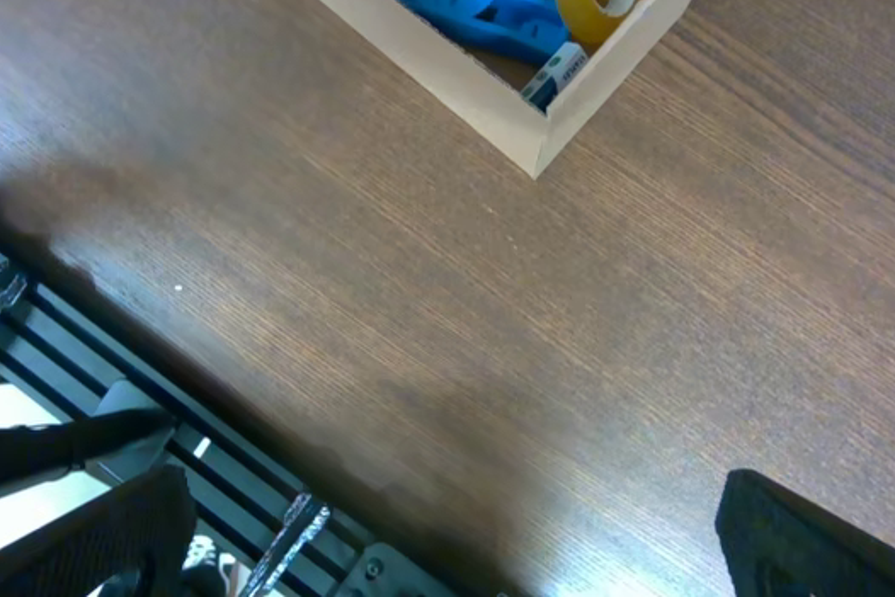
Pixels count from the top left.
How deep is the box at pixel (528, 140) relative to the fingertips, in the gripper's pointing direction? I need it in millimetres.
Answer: 208 mm in the pointing direction.
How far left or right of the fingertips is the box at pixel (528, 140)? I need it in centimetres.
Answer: Looks like 3.4 cm right.
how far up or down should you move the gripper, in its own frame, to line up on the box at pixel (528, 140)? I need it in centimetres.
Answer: Move 2.5 cm up.
